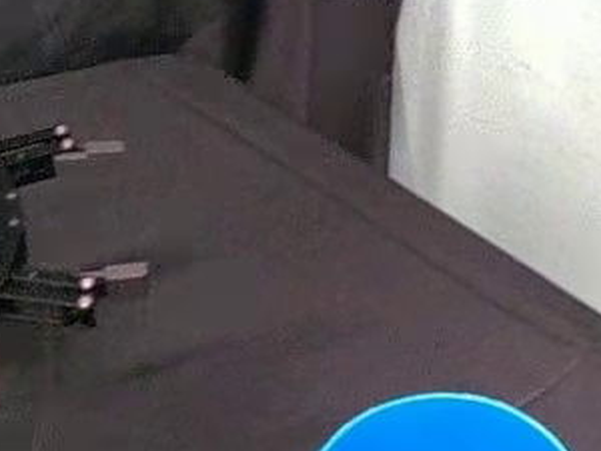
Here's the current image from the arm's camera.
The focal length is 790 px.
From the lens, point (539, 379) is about 43.8cm away.
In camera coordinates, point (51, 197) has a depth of 62.2cm.
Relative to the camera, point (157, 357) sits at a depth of 46.7cm.
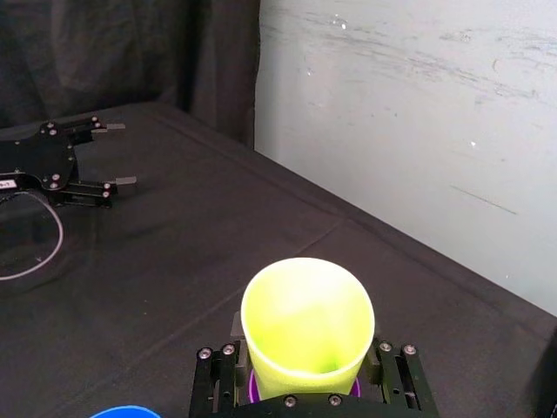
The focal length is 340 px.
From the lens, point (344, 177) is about 82.6cm away.
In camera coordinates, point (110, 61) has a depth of 67.1cm.
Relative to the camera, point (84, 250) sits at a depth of 38.9cm.
